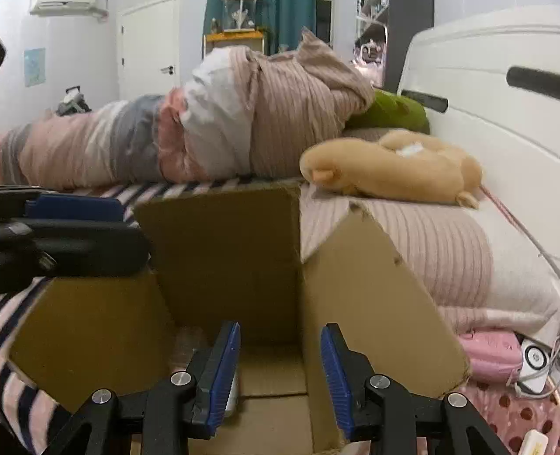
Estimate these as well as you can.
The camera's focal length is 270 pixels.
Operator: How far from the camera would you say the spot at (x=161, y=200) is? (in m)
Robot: 0.188 m.
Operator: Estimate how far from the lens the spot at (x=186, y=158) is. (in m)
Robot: 0.636 m.
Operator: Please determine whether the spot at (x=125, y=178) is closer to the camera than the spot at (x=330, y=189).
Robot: No.
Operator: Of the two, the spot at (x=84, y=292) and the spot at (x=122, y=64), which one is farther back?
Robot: The spot at (x=122, y=64).
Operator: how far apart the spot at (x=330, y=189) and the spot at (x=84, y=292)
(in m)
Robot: 0.382 m.
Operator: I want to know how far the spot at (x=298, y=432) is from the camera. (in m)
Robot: 0.179 m.
